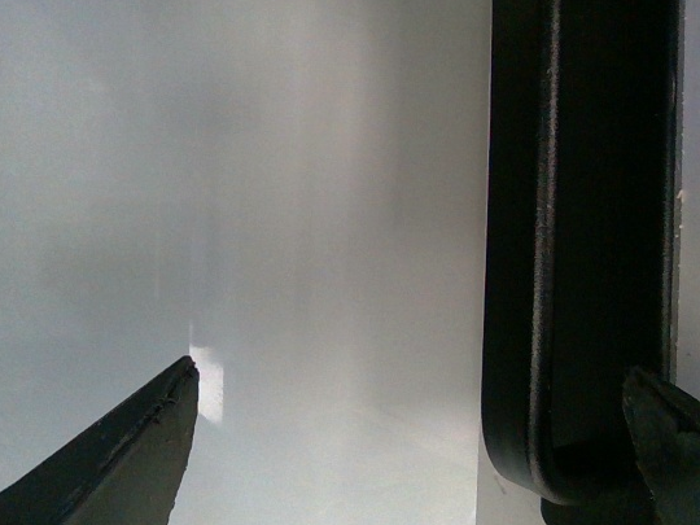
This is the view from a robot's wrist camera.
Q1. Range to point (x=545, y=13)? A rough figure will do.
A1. 9 cm.

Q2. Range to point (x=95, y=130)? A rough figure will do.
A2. 21 cm.

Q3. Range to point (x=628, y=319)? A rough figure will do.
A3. 10 cm.

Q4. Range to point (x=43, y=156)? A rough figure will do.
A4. 20 cm.

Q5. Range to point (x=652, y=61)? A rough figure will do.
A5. 10 cm.

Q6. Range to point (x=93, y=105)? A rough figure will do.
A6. 21 cm.

